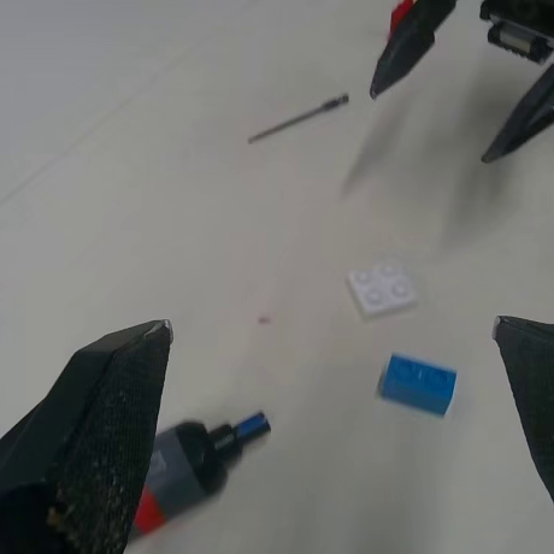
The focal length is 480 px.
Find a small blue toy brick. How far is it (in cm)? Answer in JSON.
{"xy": [417, 384], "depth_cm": 22.4}
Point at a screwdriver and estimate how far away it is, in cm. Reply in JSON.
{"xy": [334, 102], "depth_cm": 41.1}
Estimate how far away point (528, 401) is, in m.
0.090
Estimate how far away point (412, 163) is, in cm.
35.4
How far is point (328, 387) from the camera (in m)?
0.243
